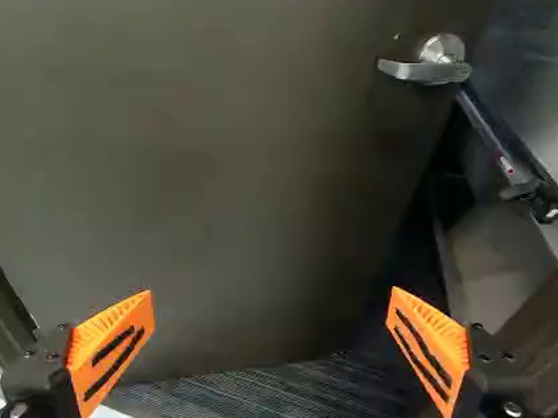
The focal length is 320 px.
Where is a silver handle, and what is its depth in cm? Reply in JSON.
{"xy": [442, 66], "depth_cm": 48.2}
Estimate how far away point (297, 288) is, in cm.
86.0
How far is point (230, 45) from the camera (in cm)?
46.4
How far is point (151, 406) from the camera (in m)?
0.989
